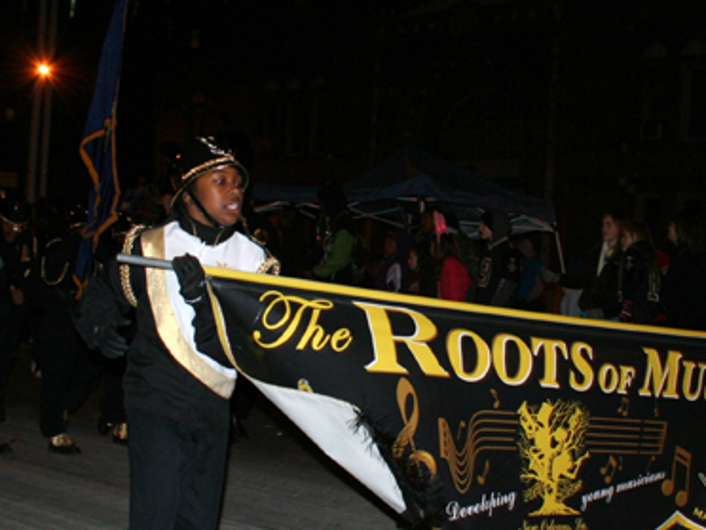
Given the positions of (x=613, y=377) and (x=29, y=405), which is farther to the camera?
(x=29, y=405)

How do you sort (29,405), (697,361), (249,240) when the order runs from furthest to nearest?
(29,405) → (697,361) → (249,240)

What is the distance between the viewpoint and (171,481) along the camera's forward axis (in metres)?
4.09

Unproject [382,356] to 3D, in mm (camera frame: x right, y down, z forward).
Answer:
(124, 377, 4647)

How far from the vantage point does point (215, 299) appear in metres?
4.29

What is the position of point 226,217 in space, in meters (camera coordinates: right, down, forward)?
(-0.48, -0.18, 4.41)

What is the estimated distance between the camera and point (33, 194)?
79.8ft

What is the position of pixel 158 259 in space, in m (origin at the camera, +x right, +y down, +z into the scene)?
(-0.71, -0.02, 4.22)

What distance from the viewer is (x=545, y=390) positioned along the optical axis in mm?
5069

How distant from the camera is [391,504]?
182 inches

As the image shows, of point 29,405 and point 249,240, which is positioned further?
point 29,405

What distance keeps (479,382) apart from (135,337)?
4.87ft

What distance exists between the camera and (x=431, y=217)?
13.5 meters

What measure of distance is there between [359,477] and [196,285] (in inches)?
45.4

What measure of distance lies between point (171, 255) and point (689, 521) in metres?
3.08

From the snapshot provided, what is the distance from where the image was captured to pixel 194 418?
4.17 m

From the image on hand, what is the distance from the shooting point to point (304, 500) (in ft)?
25.7

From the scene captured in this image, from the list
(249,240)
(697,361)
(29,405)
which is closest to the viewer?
(249,240)

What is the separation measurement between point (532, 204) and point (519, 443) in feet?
47.7

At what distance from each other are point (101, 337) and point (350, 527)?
3.22 metres

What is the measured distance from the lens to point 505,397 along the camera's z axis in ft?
16.2

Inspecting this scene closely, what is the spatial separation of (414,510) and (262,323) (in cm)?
101
